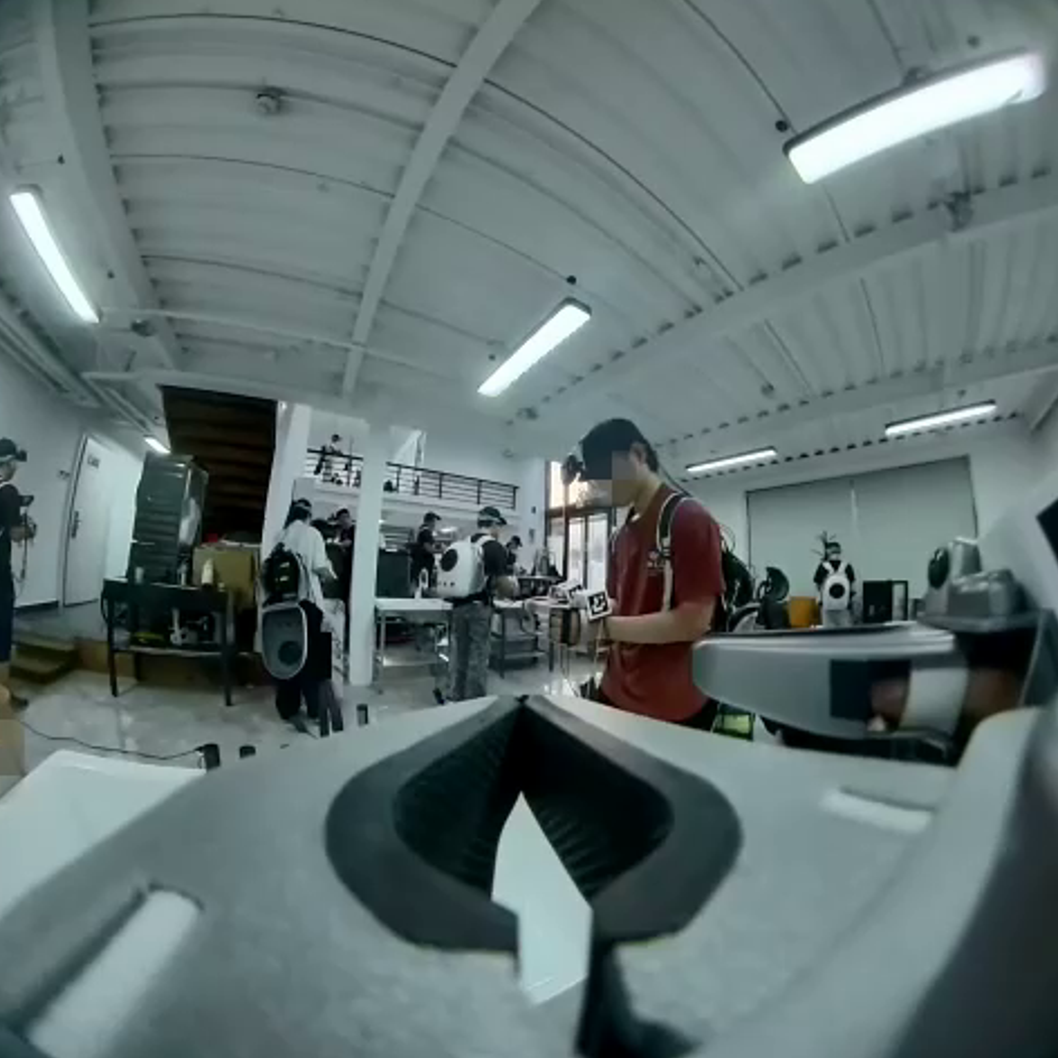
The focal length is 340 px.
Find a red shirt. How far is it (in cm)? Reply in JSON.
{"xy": [648, 680], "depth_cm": 79.3}
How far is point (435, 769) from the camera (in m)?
0.065
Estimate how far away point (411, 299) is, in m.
1.973
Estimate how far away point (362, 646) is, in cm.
281.8
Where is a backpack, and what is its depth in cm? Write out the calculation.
Location: (460, 568)
Edge pixels: (460, 541), (460, 597)
Size in the image = 597 - 541 = 56 px
Actual size: about 41.8 cm
Depth = focal length * actual size / size in the image = 340 * 41.8 / 56 = 253.8 cm
